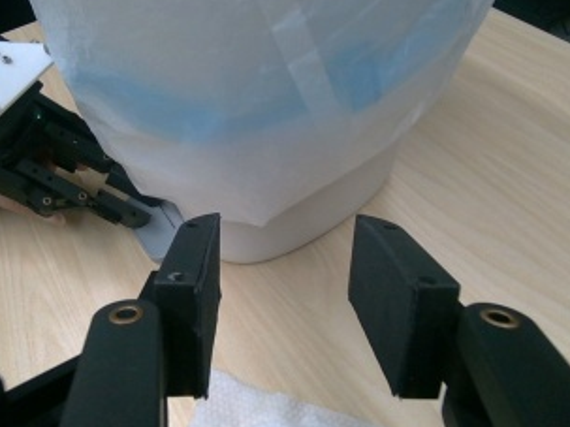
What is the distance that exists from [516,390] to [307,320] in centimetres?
21.5

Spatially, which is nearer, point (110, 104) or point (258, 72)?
point (258, 72)

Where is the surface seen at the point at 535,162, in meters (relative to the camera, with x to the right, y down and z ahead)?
(0.194, -0.040, 0.338)

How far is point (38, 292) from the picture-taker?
279 millimetres

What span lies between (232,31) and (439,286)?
0.10m

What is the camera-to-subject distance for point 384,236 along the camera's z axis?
9.3cm

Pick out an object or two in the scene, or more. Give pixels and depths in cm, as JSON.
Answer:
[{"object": "bin", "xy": [262, 102], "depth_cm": 15.2}]

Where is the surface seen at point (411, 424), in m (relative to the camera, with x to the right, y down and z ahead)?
(0.069, 0.116, 0.230)

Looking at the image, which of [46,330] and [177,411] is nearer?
[177,411]

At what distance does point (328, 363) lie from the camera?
0.25m

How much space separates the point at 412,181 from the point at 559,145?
0.409 ft

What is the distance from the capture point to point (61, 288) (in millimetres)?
281

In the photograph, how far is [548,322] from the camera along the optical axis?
26.3cm

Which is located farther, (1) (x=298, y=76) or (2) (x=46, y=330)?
(2) (x=46, y=330)

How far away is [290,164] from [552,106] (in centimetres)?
30.5

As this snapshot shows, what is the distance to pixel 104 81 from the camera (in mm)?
159

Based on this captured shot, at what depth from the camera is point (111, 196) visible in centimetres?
27.1

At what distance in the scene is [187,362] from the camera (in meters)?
0.07
